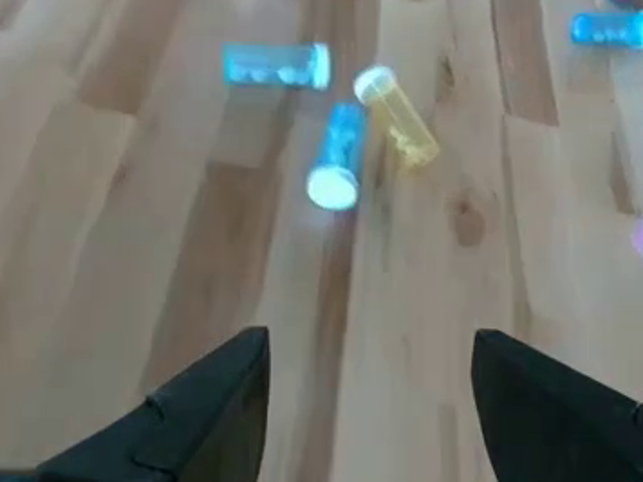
- If crop_x is updated from the light blue bottle at (600, 27)'s center x to the white cap at (331, 186)'s center x, does the crop move toward the left or right?
- Left.
- Is the x-value of the light blue bottle at (600, 27) larger than that of the white cap at (331, 186) in the image?
- Yes.
- Reading the picture upward from its lower edge, which comes last, the light blue bottle at (600, 27) or the white cap at (331, 186)?
- The light blue bottle.
